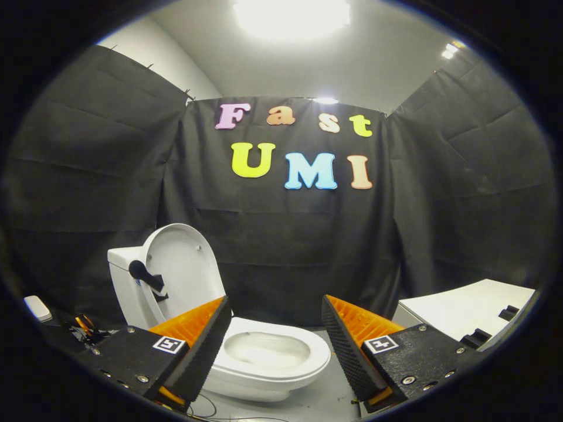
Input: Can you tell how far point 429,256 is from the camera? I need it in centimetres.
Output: 82cm or so.
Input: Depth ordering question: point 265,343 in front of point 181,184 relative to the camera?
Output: Yes.
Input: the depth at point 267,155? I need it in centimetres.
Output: 138cm from the camera.
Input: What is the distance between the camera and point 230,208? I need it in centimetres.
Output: 126cm, roughly.
